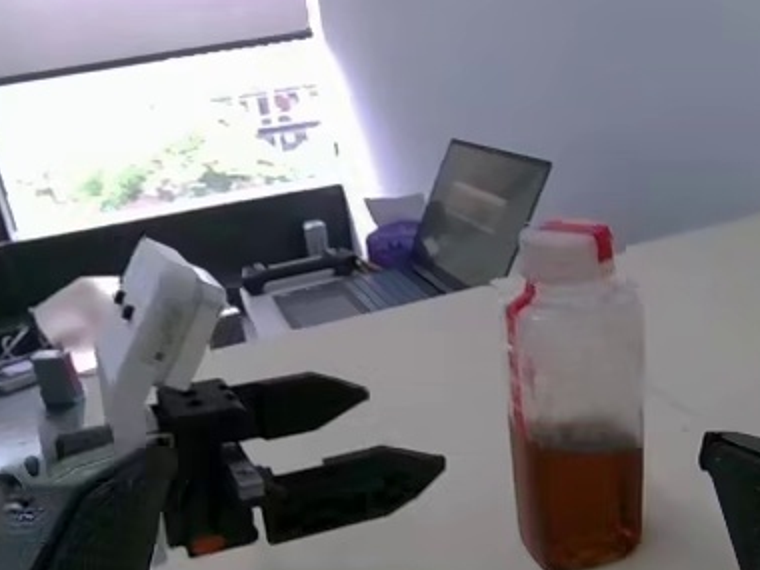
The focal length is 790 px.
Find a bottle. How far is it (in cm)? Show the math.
Pixel: (579, 427)
Endpoints: (571, 222), (584, 568)
Apparent span = √((584 - 571)² + (568 - 222)²) = 346 px
Actual span ≈ 15.9 cm
Depth = focal length · actual span / apparent span = 790 · 15.9 / 346 = 36.3 cm
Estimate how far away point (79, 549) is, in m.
0.07
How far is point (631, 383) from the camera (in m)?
0.34
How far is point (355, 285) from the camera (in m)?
1.04
